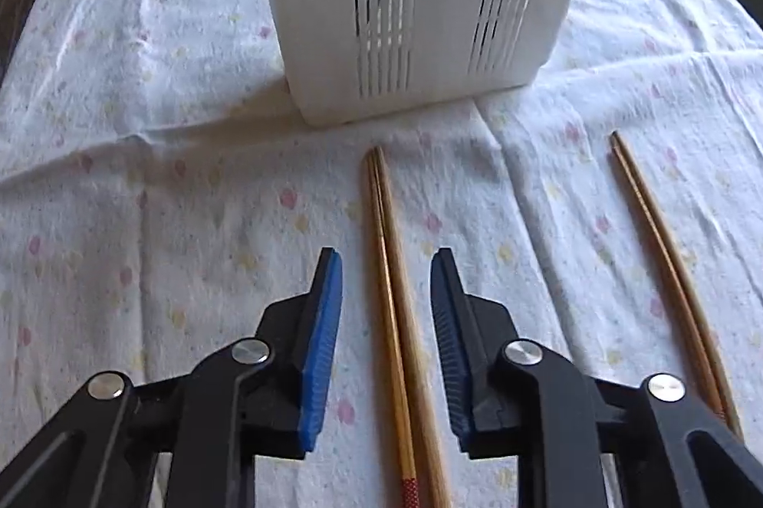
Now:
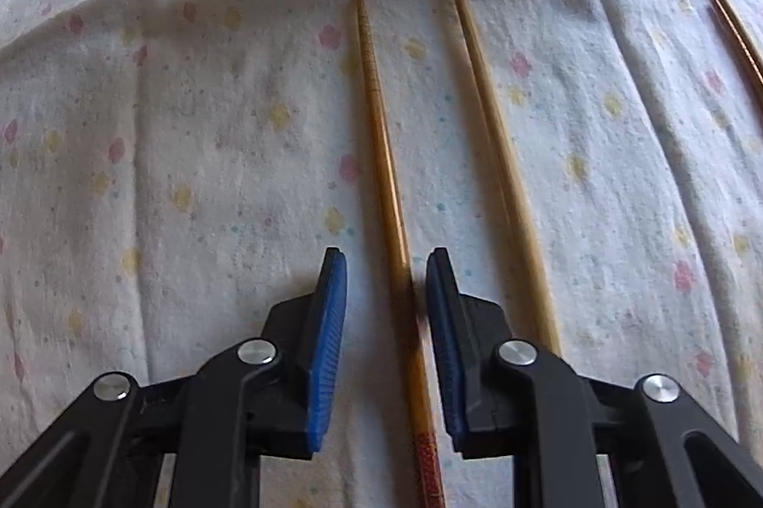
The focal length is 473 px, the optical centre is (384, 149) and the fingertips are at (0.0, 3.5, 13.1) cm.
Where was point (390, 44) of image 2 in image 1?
[333, 206]
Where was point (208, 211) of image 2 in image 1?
[197, 329]
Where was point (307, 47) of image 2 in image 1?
[270, 206]
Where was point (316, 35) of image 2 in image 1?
[277, 196]
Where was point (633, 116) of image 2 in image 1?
[522, 262]
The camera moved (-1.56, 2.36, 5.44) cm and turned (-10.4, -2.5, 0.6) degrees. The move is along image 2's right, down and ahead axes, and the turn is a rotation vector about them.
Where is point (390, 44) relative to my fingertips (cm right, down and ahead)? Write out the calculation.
In image 1: (333, 206)
Lens distortion: small
Without the rotation = (333, 206) rotated by (10.4, 2.5, -0.6) degrees = (354, 120)
Shift in y = 120 - 44 = 76 px
Pixels from centre = 120 - 149 = -29 px
Depth = (focal length * move down - pixels from centre * move ahead) / shift = (473 * 2.36 - (-29) * 5.44) / 76 = (1116.28 - (-157.76)) / 76 = 1274.04 / 76 = 16.8 cm
Right of the camera = (x - centre x) * depth / focal length = (390 - 384) * 16.8 / 473 = 0.2 cm
Down from the camera = (y - centre y) * depth / focal length = (44 - 149) * 16.8 / 473 = -3.7 cm
From the fingertips = (right, down, depth) - fingertips = (0.2, -3.7, 16.8) - (0.0, 3.5, 13.1) = (0.2, -7.2, 3.7) cm
Would closing now pinch that exact spot? no
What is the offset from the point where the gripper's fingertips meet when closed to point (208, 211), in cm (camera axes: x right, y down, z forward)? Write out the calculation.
In image 1: (197, 329)
Lens distortion: too large to triangulate
Depth by eye ~ 14.0 cm
Right of the camera ~ -5.5 cm
Down from the camera ~ 2.0 cm
From the fingertips = (right, down, depth) - fingertips = (-5.5, 2.0, 14.0) - (0.0, 3.5, 13.1) = (-5.5, -1.5, 0.9) cm
Would closing now pinch that exact spot? no
